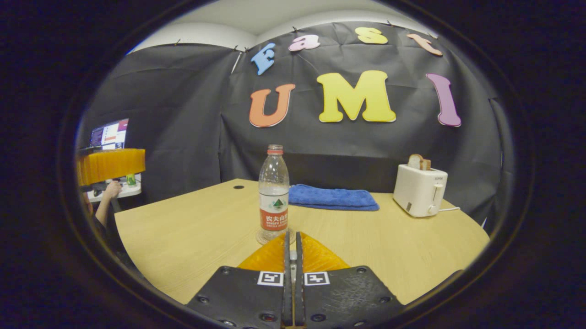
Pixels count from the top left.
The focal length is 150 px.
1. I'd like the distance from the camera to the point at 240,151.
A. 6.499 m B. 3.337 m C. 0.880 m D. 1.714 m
C
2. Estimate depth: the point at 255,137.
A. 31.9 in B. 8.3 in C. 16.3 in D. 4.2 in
A
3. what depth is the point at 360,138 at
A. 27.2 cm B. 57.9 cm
B
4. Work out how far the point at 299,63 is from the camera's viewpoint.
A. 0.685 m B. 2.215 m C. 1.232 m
A
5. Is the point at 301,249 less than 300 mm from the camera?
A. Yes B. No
A
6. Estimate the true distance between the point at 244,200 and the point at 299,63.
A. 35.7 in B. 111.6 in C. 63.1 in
A
